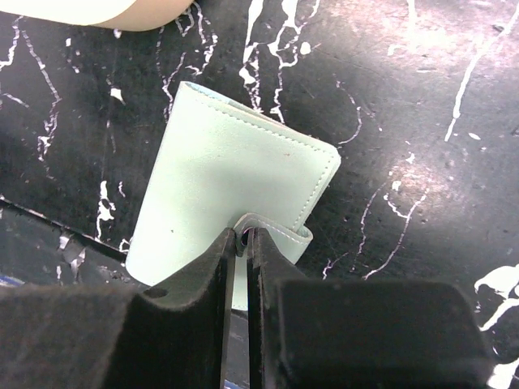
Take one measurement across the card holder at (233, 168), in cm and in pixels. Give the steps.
True size ≈ 8.2 cm
Edges: (151, 176), (312, 236)
Apparent size = √((312 − 151)² + (236 − 176)²) = 172 px
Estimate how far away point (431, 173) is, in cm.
14.1
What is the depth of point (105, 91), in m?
0.17
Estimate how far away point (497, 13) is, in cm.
11.5
